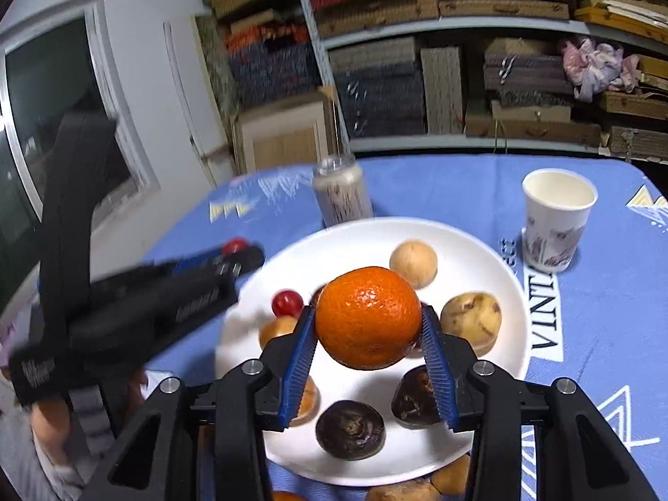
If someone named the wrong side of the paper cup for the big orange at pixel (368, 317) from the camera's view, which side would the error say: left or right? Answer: Right
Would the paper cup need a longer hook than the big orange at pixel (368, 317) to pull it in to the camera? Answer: Yes
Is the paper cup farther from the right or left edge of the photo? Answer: Left
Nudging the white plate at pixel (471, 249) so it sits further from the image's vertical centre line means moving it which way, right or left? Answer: Right
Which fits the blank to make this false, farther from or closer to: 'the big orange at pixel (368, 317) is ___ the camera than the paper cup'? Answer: Farther from
